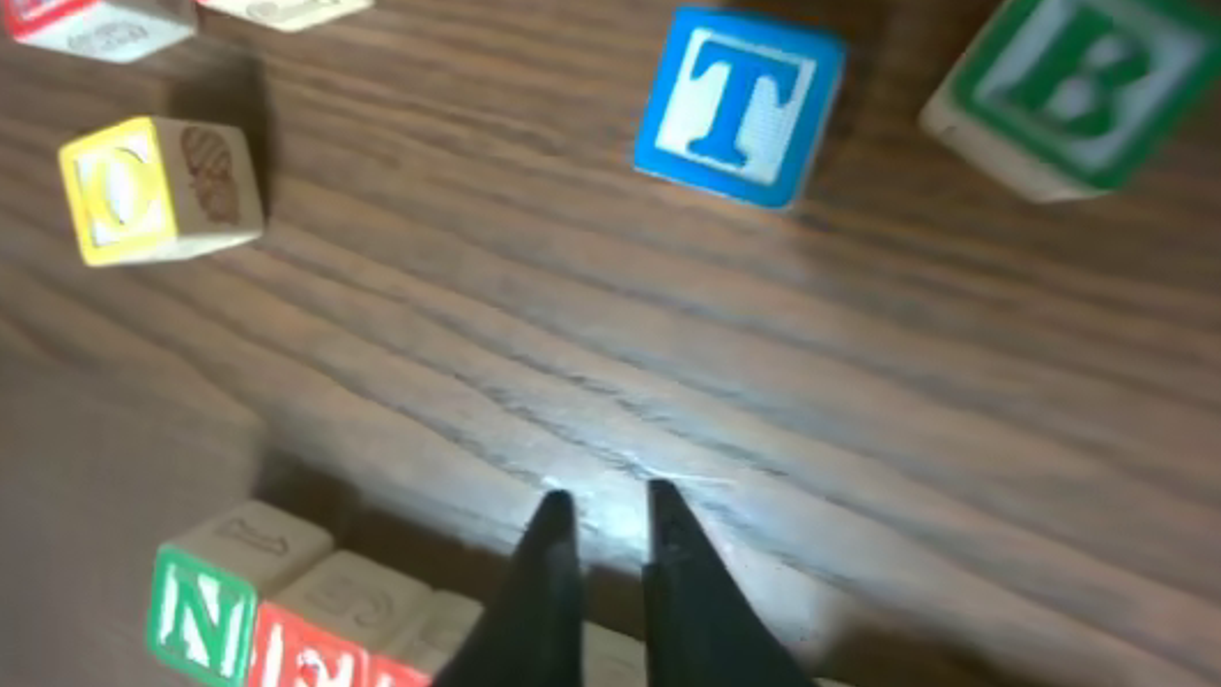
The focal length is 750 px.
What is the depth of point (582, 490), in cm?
17.7
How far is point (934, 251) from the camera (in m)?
0.150
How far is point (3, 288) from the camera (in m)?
0.229
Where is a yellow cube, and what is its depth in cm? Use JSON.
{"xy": [162, 175], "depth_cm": 16.9}
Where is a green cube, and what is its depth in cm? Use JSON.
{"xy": [1100, 53], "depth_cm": 11.3}
